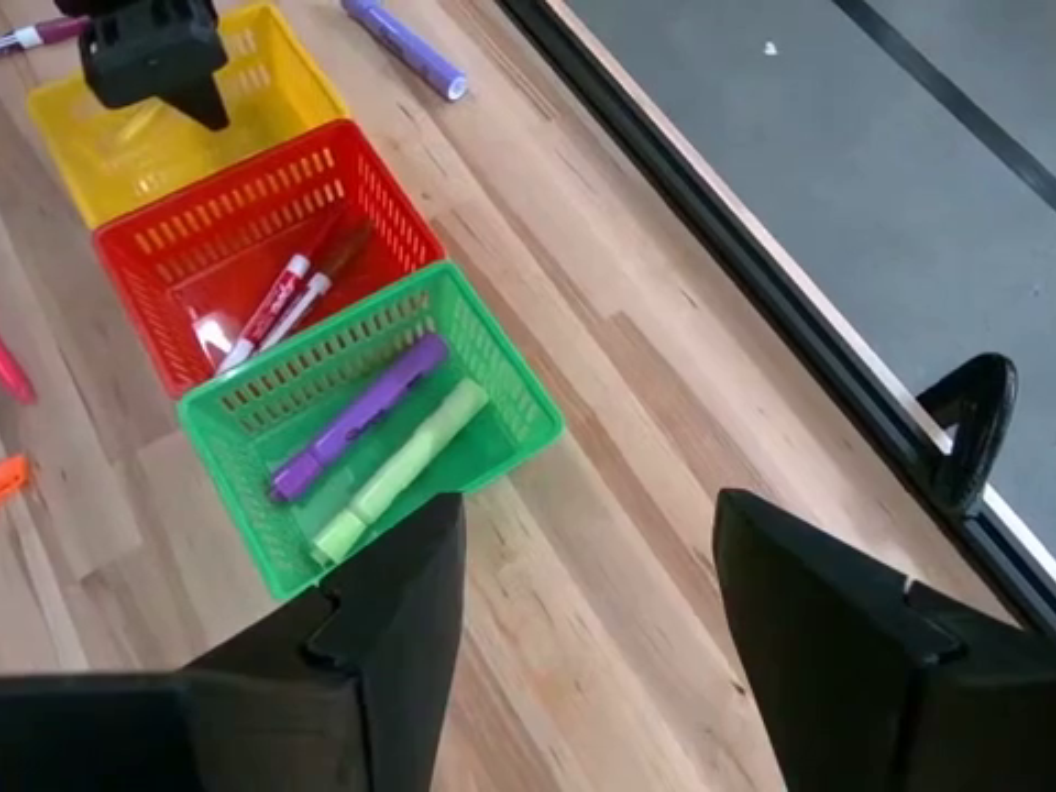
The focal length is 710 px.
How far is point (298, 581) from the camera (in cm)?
32.1
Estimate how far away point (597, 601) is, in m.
0.364
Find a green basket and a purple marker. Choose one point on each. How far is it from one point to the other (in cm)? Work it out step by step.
Green basket: at (471, 419), depth ≈ 39.3 cm
Purple marker: at (353, 419), depth ≈ 37.4 cm
Offset in the image plane ≈ 6.1 cm
Depth offset = 39.3 - 37.4 = 1.9 cm
Distance = sqrt(offset in the image plane^2 + depth offset^2) = sqrt(6.1^2 + 1.9^2) = 6.4 cm
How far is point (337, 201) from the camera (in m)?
0.436
